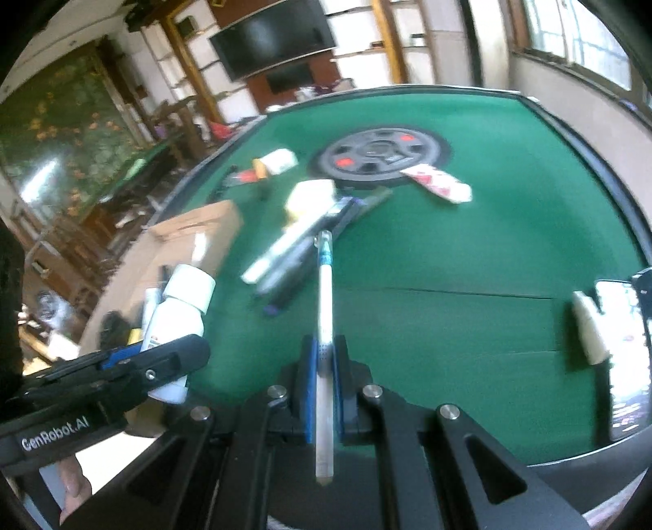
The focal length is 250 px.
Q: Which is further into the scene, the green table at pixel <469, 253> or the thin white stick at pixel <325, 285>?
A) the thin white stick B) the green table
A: B
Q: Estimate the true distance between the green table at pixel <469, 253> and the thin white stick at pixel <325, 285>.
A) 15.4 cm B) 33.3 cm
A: A
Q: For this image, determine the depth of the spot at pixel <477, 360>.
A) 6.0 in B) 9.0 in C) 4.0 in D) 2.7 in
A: A
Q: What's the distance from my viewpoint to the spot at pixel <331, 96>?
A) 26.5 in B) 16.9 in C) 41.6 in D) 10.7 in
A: A
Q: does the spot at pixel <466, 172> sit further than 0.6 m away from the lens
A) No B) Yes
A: A
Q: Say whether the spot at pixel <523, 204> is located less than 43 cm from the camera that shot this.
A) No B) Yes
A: B
